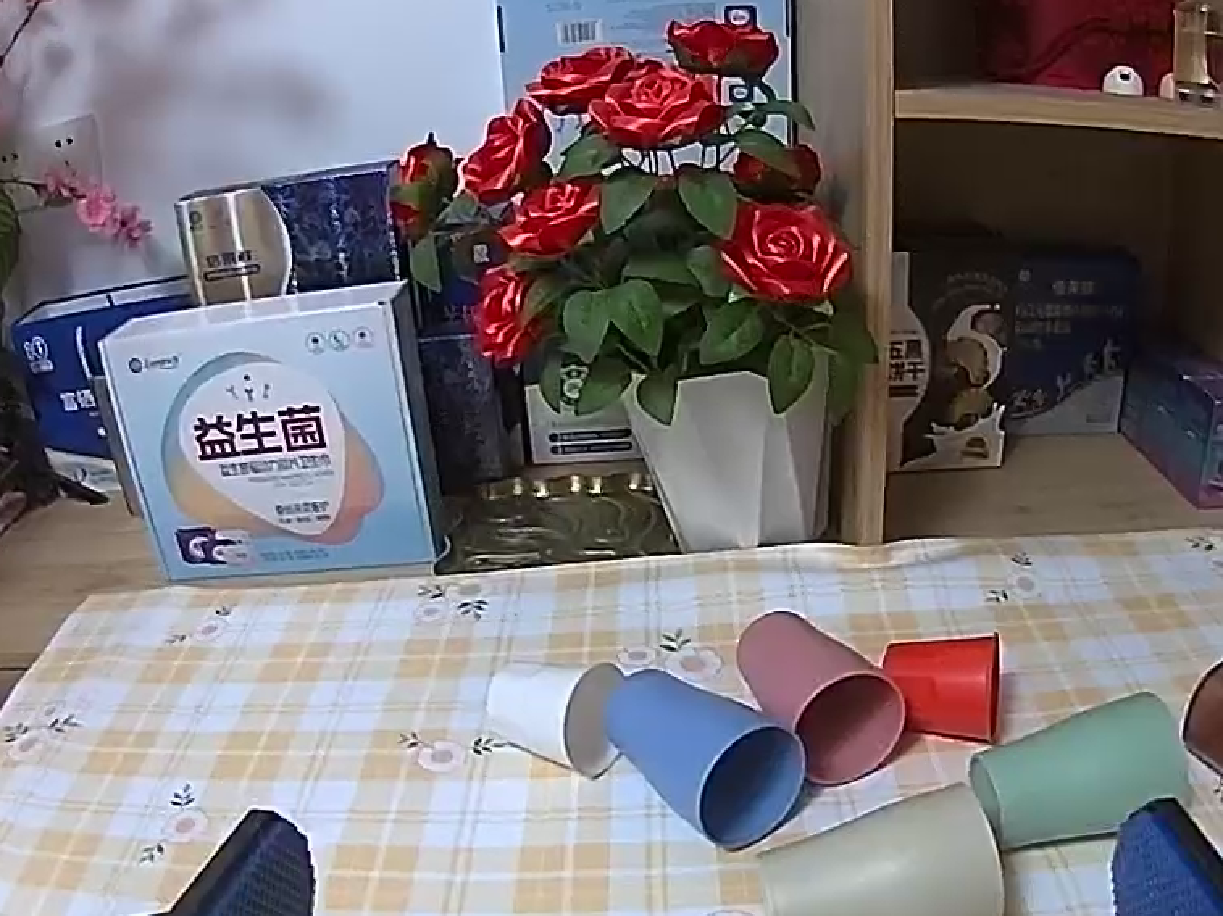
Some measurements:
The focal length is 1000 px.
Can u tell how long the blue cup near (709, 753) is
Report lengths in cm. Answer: roughly 12 centimetres
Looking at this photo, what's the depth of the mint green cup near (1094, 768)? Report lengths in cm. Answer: roughly 47 centimetres
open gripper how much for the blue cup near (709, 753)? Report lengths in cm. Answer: roughly 6 centimetres
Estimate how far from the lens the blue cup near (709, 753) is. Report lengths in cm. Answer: roughly 48 centimetres
